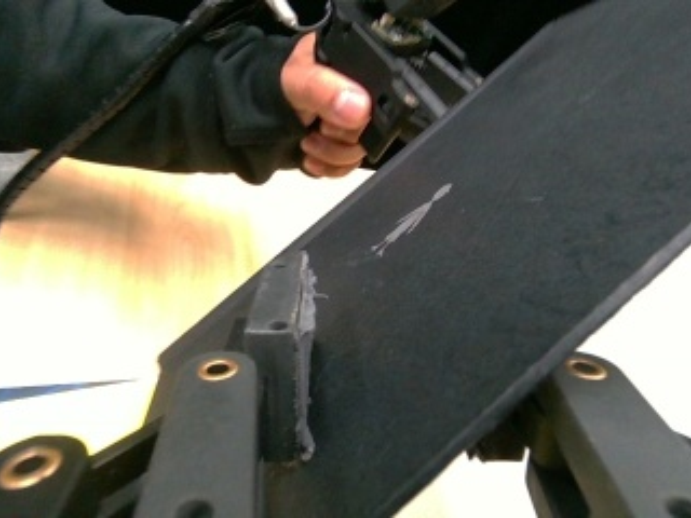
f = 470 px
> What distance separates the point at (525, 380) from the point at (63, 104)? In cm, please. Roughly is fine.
31
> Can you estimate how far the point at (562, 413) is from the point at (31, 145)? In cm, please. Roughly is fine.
35
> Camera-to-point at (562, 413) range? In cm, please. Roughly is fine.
6
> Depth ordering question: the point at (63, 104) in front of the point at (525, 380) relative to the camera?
nope
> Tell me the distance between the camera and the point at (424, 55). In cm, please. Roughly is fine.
25
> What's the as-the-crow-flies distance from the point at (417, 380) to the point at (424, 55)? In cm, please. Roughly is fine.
22
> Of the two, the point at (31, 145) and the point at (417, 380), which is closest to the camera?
point at (417, 380)
